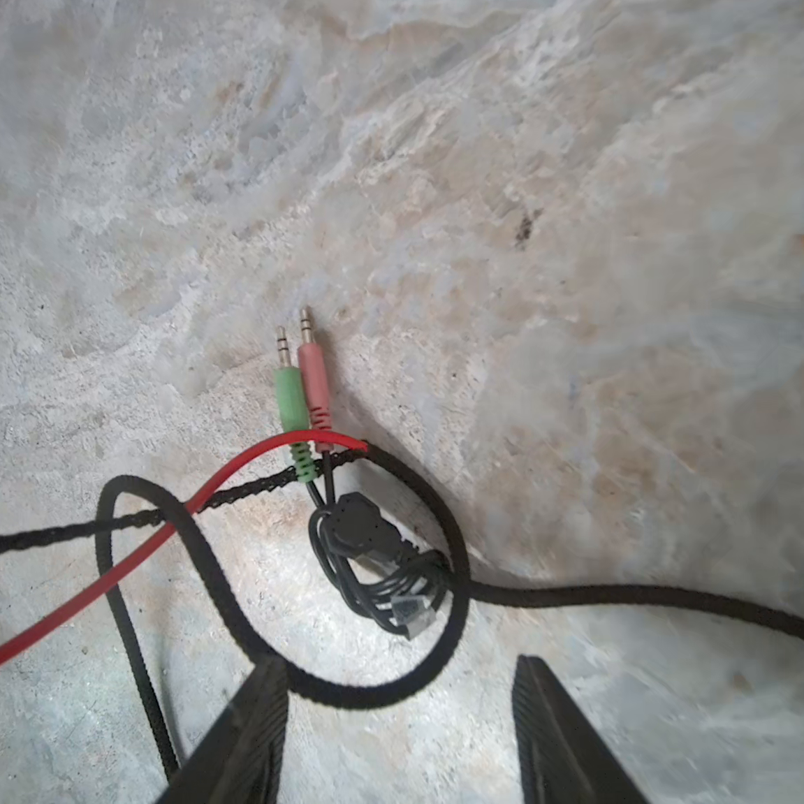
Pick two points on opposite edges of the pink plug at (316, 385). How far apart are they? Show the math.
Actual size ≈ 4.1 cm
Edge pixels: (301, 312), (325, 429)
Size in pixels = √((325 - 301)² + (429 - 312)²) = 119 px
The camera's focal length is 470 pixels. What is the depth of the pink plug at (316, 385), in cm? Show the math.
Distance = focal length × actual size / size in pixels = 470 × 4.1 / 119 = 16.2 cm
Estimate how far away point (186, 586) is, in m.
0.185
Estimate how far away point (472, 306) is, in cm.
14.3
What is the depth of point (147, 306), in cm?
19.4
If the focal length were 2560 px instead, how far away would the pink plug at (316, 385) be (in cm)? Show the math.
Distance = focal length × actual size / size in pixels = 2560 × 4.1 / 119 = 88.2 cm
